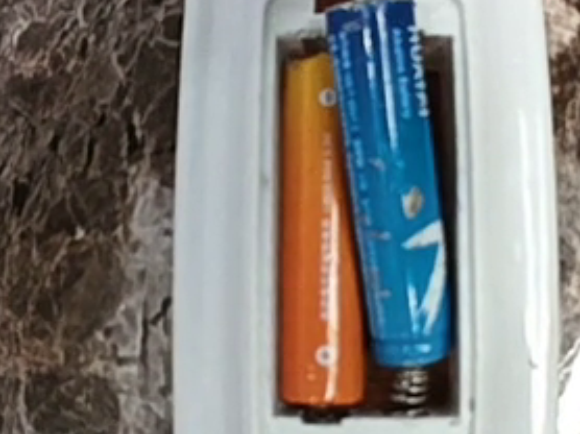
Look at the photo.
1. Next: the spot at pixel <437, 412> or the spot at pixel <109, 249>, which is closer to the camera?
spot at pixel <437, 412>
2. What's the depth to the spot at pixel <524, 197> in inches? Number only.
3.3
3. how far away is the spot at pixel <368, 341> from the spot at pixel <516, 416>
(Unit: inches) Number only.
0.8
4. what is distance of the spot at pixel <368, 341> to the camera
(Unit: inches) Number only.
3.3
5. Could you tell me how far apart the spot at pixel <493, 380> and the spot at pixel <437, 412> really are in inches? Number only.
0.3
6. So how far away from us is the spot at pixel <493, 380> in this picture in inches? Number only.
3.1
